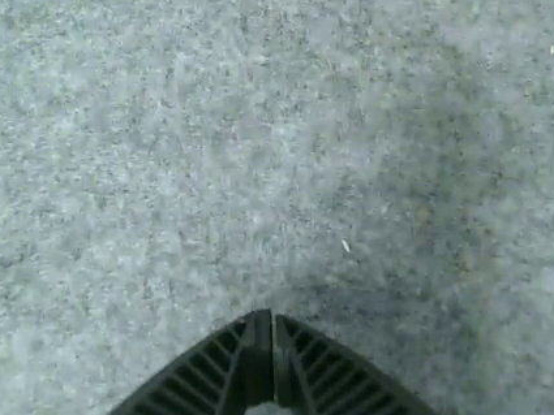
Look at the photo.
Which one is farther, camera-wise: the surface at (x=194, y=402) or the surface at (x=220, y=273)?
=> The surface at (x=220, y=273)
Now find how far the surface at (x=437, y=387) is from the grey felt-covered desk @ (x=284, y=111). (Unit: cm)
=> Approx. 9.0 centimeters
Which is the more faraway one, the surface at (x=437, y=387) or the grey felt-covered desk @ (x=284, y=111)?
=> The grey felt-covered desk @ (x=284, y=111)
Would you say the surface at (x=422, y=240) lies more than 30 centimeters from where the camera is? True or false?
=> False
